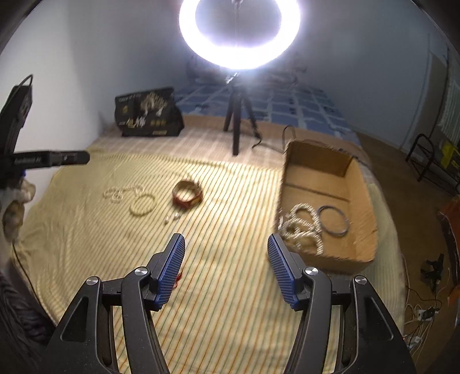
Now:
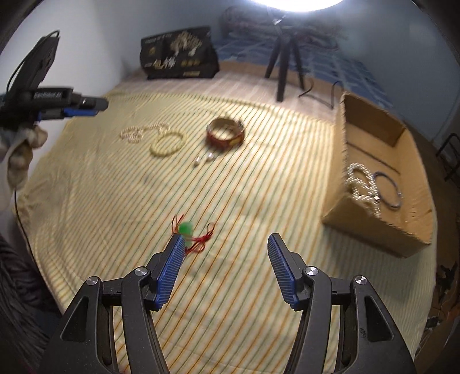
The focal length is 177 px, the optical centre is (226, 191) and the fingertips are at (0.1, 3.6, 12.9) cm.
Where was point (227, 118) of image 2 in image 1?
[189, 180]
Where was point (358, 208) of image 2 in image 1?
[294, 245]
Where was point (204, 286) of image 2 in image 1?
[179, 312]
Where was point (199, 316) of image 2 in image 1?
[179, 334]
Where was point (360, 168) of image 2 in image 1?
[304, 207]
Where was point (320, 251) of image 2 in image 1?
[267, 282]
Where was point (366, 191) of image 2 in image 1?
[306, 227]
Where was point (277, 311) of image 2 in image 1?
[237, 327]
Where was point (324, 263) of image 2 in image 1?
[271, 292]
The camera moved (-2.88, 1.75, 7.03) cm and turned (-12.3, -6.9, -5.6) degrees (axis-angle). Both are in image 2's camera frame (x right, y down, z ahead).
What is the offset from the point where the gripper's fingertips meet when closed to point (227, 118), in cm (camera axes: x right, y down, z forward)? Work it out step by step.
In image 1: (189, 180)
Lens distortion: too large to triangulate
Depth: about 26.8 cm
Right of the camera: about 0.3 cm
Down from the camera: about -11.7 cm
Offset = (right, down, depth) - fingertips = (0.3, -11.7, 26.8) - (0.1, 3.6, 12.9) = (0.2, -15.3, 13.9) cm
Between the fingers? no
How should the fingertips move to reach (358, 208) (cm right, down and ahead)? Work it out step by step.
In image 1: (294, 245)
Lens distortion: too large to triangulate
Depth: about 13.2 cm
Right of the camera: about 12.4 cm
Down from the camera: about 1.6 cm
Offset = (right, down, depth) - fingertips = (12.4, 1.6, 13.2) - (0.1, 3.6, 12.9) = (12.3, -2.0, 0.3) cm
Between the fingers? no
